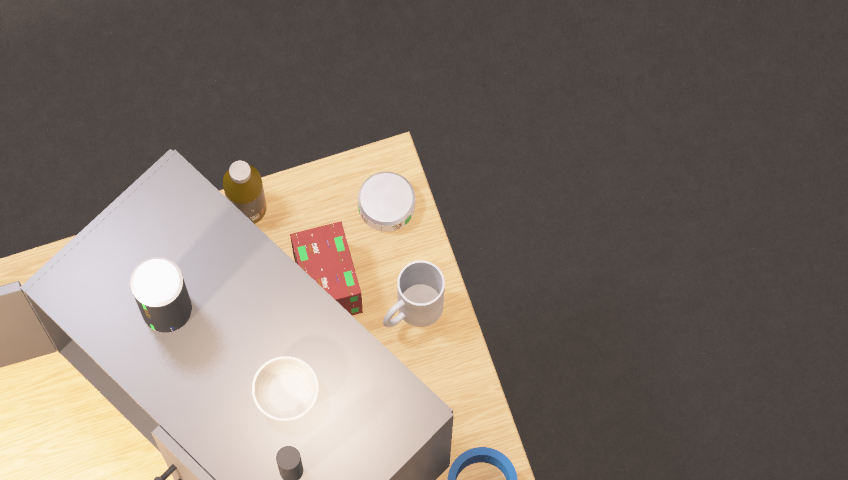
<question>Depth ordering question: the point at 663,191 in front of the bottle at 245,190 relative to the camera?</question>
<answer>No</answer>
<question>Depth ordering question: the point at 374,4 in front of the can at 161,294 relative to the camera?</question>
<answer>No</answer>
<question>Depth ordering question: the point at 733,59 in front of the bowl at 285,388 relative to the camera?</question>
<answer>No</answer>
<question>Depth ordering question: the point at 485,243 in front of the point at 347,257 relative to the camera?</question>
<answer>No</answer>
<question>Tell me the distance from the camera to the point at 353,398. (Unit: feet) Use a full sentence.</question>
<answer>The point at 353,398 has a depth from the camera of 8.9 feet.</answer>
